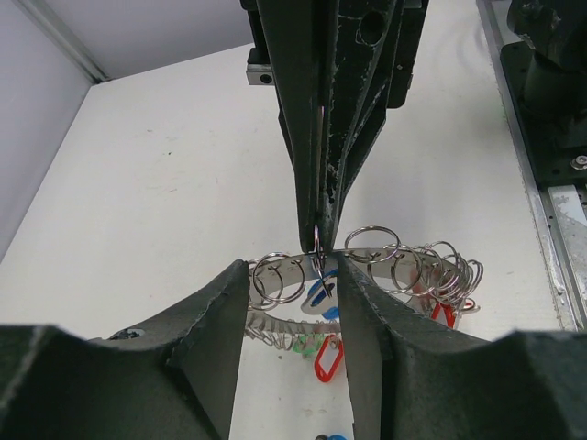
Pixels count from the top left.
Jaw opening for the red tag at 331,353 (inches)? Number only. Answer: 0.8
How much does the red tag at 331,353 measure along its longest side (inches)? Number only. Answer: 1.5
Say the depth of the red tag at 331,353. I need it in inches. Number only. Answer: 12.7
